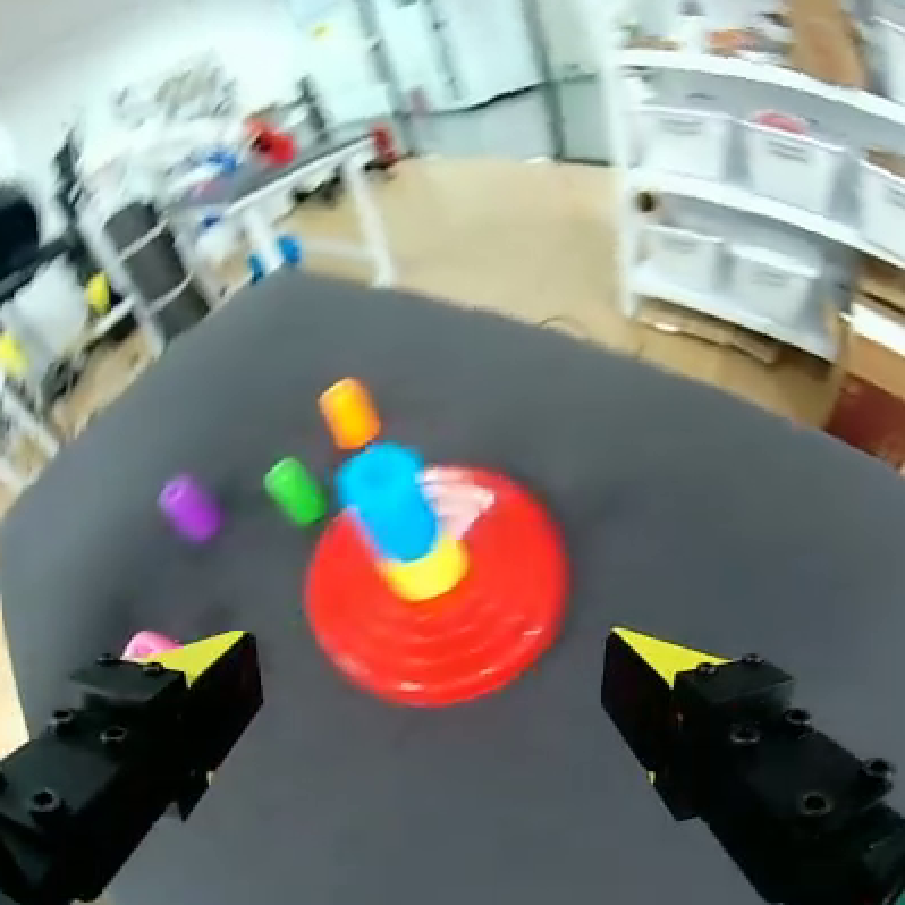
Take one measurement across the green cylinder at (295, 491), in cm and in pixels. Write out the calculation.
Physical size ≈ 5.5 cm
Opposite edges: (274, 465), (317, 518)
Apparent size = √((317 - 274)² + (518 - 465)²) = 68 px
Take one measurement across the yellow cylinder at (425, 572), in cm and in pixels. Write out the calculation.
Physical size ≈ 4.9 cm
Opposite edges: (393, 587), (465, 554)
Apparent size = √((465 - 393)² + (587 - 554)²) = 79 px
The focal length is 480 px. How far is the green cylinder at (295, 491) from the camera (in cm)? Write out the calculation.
Distance = focal length × physical size / apparent size = 480 × 5.5 / 68 = 38.8 cm
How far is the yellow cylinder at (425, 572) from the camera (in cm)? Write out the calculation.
Distance = focal length × physical size / apparent size = 480 × 4.9 / 79 = 29.8 cm
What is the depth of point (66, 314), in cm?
257.2
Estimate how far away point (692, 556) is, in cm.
29.7
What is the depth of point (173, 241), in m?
1.72
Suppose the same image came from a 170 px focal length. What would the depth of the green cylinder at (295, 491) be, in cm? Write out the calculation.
Distance = focal length × physical size / apparent size = 170 × 5.5 / 68 = 13.8 cm
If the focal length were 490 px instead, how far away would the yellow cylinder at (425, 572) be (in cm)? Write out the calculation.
Distance = focal length × physical size / apparent size = 490 × 4.9 / 79 = 30.4 cm
